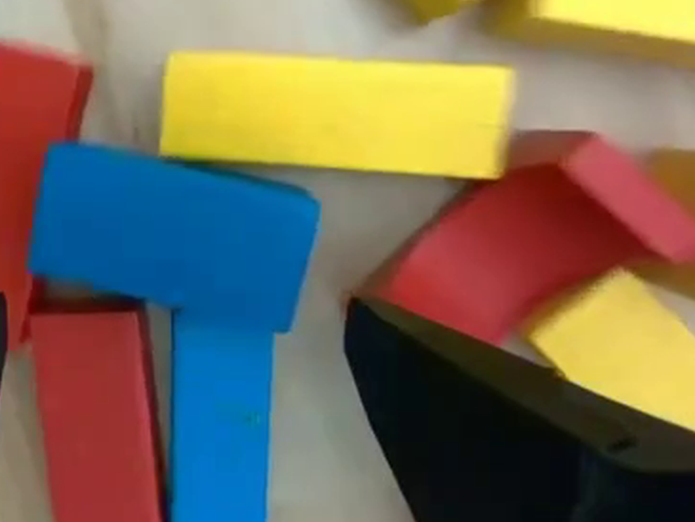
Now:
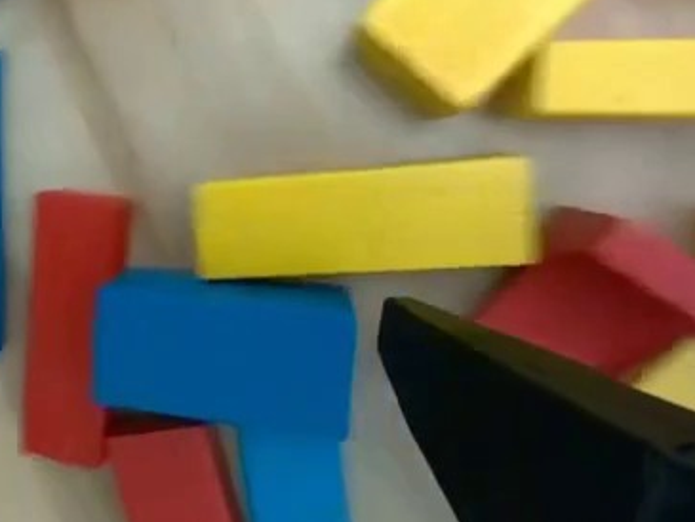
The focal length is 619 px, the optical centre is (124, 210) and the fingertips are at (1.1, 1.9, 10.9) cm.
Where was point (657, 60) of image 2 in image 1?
out of view
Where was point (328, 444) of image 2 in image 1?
[264, 336]
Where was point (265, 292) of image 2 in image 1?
[225, 178]
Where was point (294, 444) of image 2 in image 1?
[230, 332]
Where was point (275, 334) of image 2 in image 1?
[230, 216]
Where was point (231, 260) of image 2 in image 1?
[194, 137]
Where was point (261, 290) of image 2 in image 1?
[221, 176]
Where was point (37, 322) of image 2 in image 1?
out of view
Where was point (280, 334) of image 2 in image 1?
[236, 217]
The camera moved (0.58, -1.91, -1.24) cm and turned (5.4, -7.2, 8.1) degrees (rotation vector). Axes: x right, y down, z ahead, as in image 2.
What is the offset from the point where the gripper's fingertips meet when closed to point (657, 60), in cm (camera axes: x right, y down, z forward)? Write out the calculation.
Match in image 1: out of view, so can't triangulate
Depth ≈ 11.7 cm
Right of the camera = (x − centre x) × depth / focal length = (657 − 124) × 11.7 / 619 = 10.1 cm
Down from the camera = (y − centre y) × depth / focal length = (60 − 210) × 11.7 / 619 = -2.8 cm
Offset = (right, down, depth) − fingertips = (10.1, -2.8, 11.7) − (1.1, 1.9, 10.9) = (9.0, -4.7, 0.8) cm
If I closed now, would that point be between the fingertips? no
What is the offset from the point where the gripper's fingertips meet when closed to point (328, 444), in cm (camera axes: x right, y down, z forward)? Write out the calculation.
Match in image 1: (264, 336)
Lens distortion: small
With the camera's turn undone = (264, 336) rotated by (-5.4, 7.2, -8.1) degrees = (375, 376)
Parallax in y = 376 − 444 = -68 px
Pixels from centre = 376 − 210 = 166 px
Depth = (focal length × move down − pixels from centre × move ahead) / parallax = (619 × (-1.91) − 166 × (-1.24)) / (-68) = (-1182.29 − (-205.84)) / (-68) = -976.45 / (-68) = 14.4 cm
Right of the camera = (x − centre x) × depth / focal length = (328 − 124) × 14.4 / 619 = 4.7 cm
Down from the camera = (y − centre y) × depth / focal length = (444 − 210) × 14.4 / 619 = 5.4 cm
Offset = (right, down, depth) − fingertips = (4.7, 5.4, 14.4) − (1.1, 1.9, 10.9) = (3.6, 3.5, 3.5) cm
If I closed now, would that point be between the fingertips? no
